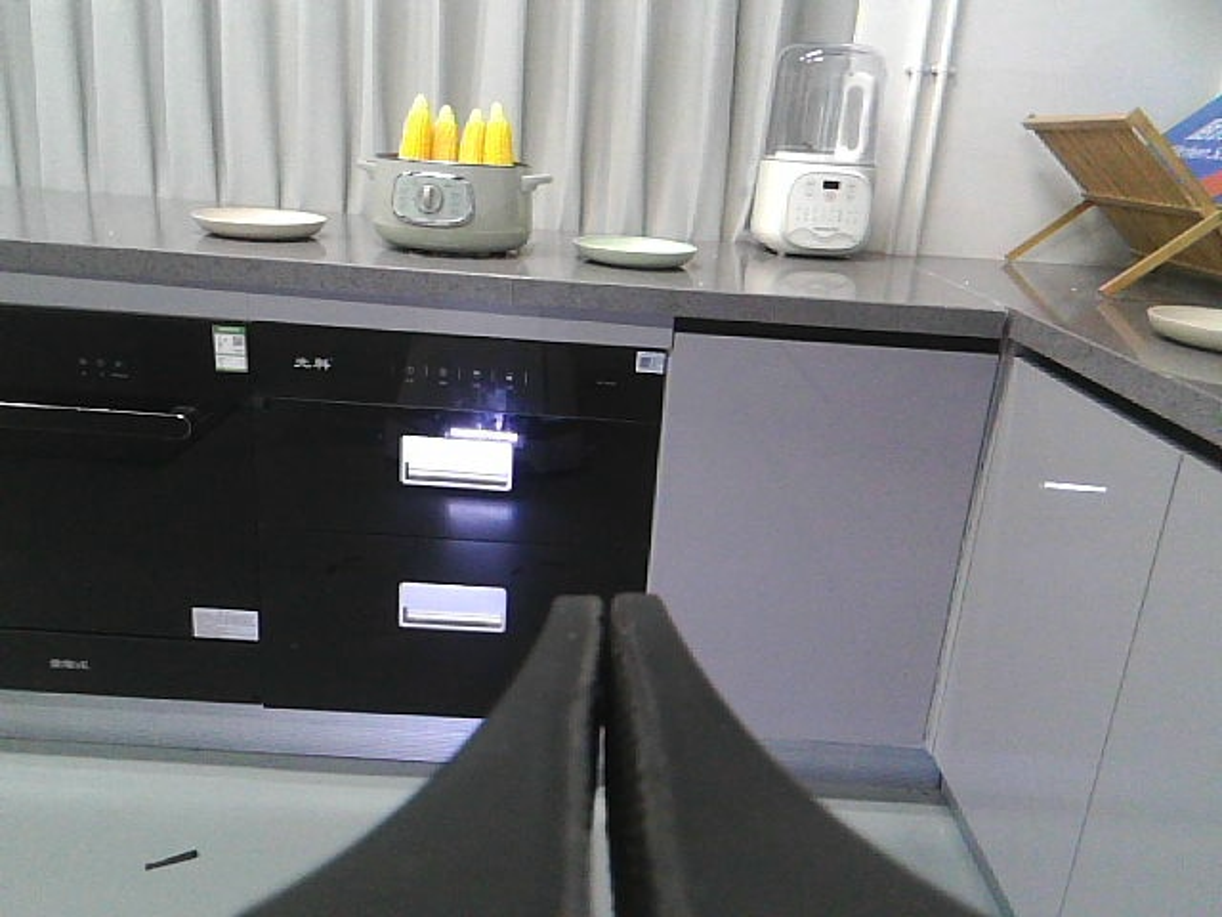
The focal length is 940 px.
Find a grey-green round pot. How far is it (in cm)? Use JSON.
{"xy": [451, 205], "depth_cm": 136.5}
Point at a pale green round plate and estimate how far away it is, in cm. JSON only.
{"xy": [636, 253], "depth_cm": 141.3}
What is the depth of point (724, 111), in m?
1.815
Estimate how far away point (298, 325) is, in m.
1.322
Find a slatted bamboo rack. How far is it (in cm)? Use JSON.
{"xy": [1125, 182], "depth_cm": 158.5}
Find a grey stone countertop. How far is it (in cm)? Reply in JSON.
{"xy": [800, 287], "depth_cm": 138.3}
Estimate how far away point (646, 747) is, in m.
0.083
